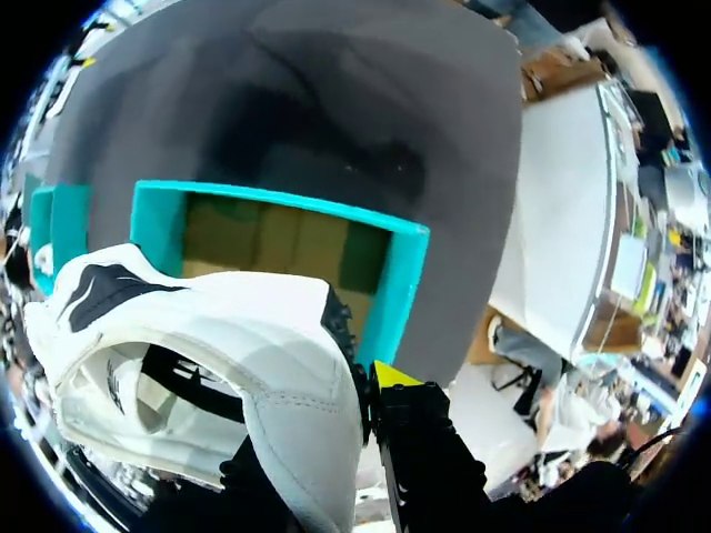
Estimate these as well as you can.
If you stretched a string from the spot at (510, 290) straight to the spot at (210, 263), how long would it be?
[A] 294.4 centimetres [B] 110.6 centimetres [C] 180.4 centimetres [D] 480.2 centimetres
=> B
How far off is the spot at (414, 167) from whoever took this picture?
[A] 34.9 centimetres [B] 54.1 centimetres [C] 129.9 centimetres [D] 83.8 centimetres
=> A
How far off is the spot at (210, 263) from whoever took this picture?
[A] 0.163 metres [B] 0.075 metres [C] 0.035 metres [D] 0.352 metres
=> D
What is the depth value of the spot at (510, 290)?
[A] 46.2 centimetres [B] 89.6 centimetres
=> B
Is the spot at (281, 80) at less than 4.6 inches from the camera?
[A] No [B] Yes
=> A
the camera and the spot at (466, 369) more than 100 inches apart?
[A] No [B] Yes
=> A
